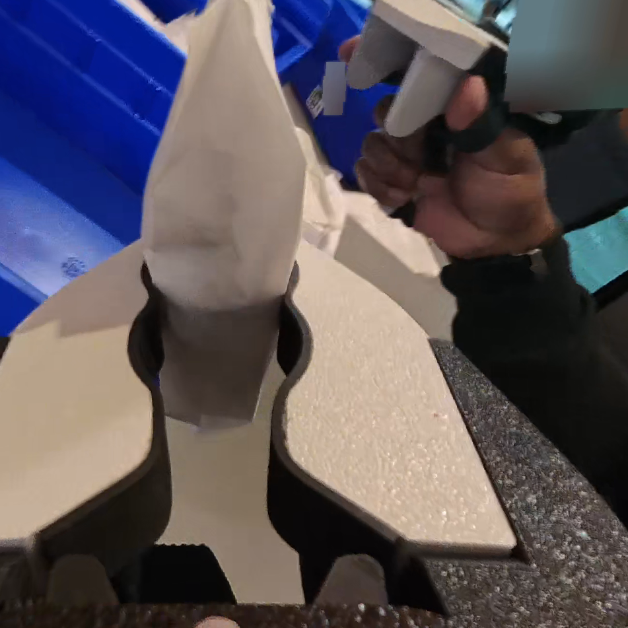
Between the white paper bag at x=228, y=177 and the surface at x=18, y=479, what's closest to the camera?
surface at x=18, y=479
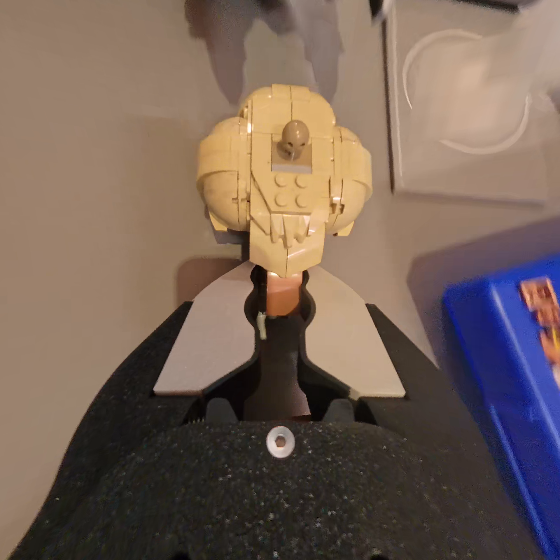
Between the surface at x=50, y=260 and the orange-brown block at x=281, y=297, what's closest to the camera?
orange-brown block at x=281, y=297
